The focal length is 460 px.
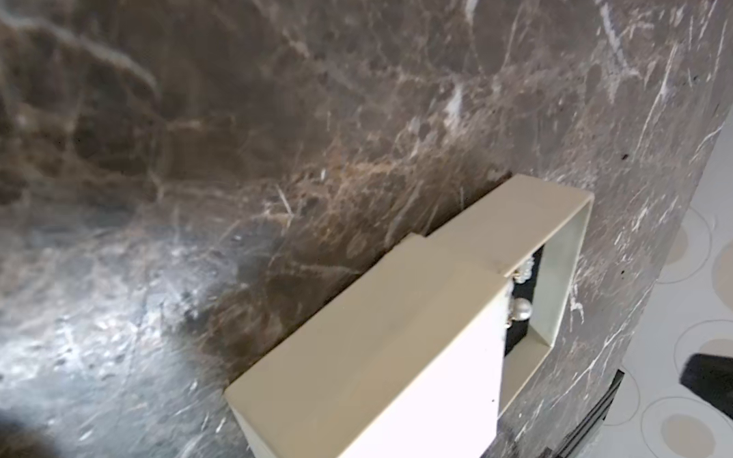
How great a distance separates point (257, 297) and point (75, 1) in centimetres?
7.1

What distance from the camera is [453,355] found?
126mm

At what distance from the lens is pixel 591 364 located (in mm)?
494

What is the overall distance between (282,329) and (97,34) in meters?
0.081

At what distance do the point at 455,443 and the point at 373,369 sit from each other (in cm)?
5.4

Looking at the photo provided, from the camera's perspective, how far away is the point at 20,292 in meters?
0.073

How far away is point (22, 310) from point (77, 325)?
1.0 centimetres

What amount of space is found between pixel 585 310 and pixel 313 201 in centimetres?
33.2

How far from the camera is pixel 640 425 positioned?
704 mm

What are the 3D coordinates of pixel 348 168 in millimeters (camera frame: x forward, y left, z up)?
(128, 6, 15)

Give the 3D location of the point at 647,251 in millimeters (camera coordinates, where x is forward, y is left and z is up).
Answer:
(494, -274, -23)

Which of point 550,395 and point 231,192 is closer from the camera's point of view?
point 231,192

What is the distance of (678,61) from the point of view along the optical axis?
13.23 inches

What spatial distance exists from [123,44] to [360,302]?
0.088m

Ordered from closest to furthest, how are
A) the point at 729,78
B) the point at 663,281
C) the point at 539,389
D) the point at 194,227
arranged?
the point at 194,227
the point at 539,389
the point at 729,78
the point at 663,281

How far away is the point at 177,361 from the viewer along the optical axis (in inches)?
4.06

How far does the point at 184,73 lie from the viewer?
0.085 metres

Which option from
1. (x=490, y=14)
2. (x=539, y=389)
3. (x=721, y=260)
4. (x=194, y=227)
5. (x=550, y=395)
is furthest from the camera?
(x=721, y=260)

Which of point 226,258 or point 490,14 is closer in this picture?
point 226,258

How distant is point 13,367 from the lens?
0.075 meters

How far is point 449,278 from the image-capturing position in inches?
5.49

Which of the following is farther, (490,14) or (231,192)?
(490,14)

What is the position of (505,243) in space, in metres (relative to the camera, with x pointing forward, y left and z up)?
(0.158, -0.044, -0.005)
